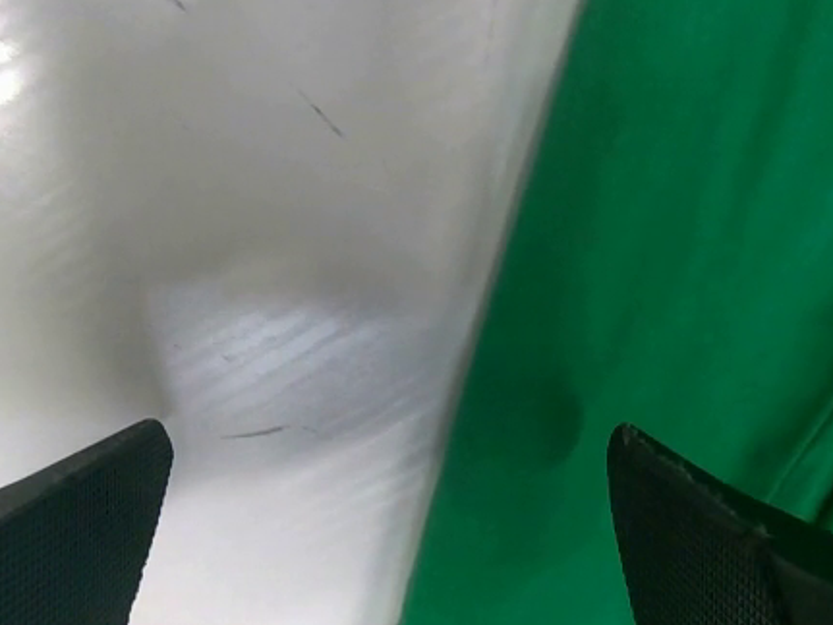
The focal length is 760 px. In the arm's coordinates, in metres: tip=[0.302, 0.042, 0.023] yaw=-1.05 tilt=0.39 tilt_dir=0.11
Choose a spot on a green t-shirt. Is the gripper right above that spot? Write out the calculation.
Green t-shirt: at (768, 262)
Where the gripper would land: (374, 395)
Offset right in the picture: about 0.083 m
Offset up in the picture: about 0.026 m
Picture right, in the arm's axes = (cos(yaw), sin(yaw)) = (cos(-1.05), sin(-1.05)) = (0.498, -0.867)
Picture up, in the arm's axes = (-sin(yaw), cos(yaw)) = (0.867, 0.498)
Move = offset right * picture right + offset up * picture up = 0.083 * (0.498, -0.867) + 0.026 * (0.867, 0.498) = (0.064, -0.059) m
Target = tip + move = (0.302, 0.042) + (0.064, -0.059) = (0.366, -0.017) m
Distance to move = sqrt(0.064^2 + (-0.059)^2) = 0.087 m
Lined up (within 0.02 m)? 0.087 >= 0.02, so no
